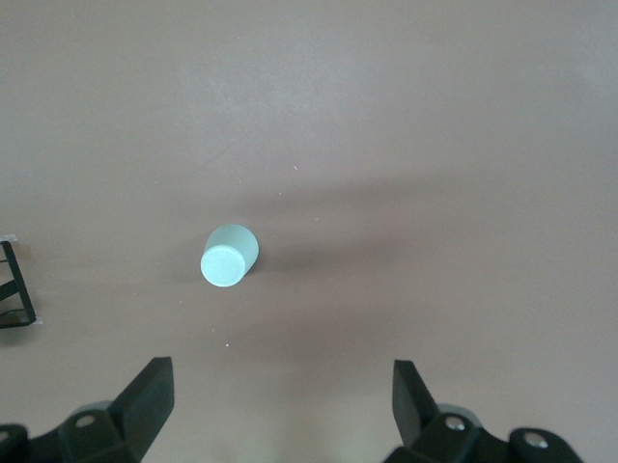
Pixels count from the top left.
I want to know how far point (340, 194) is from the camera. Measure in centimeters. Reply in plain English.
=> The distance from the camera to point (340, 194) is 53.7 cm.
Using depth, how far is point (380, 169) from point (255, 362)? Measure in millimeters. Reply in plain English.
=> The segment joining point (380, 169) and point (255, 362) has a length of 360 mm.
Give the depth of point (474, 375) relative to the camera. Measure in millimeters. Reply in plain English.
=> Point (474, 375) has a depth from the camera of 620 mm.
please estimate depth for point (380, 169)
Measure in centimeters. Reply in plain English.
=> Seen from the camera, point (380, 169) lies at a depth of 53.0 cm.
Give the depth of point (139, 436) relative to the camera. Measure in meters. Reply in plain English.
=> Along the camera's viewing axis, point (139, 436) is 0.122 m out.
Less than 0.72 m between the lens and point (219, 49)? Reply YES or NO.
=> YES
